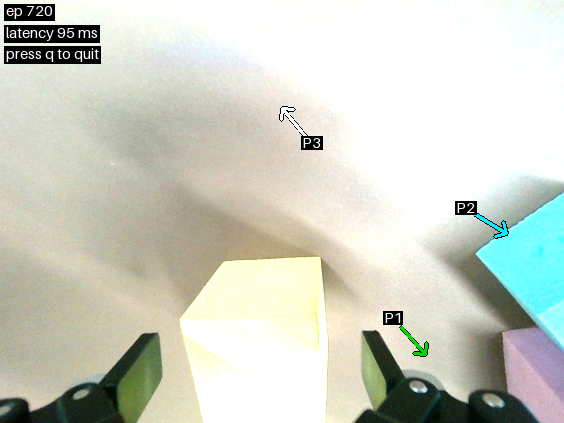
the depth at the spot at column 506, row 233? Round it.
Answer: Approximately 18 centimetres
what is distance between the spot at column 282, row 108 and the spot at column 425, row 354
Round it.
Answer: Approximately 17 centimetres
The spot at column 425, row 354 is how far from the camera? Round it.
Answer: Approximately 21 centimetres
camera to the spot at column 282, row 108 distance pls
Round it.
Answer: Approximately 17 centimetres
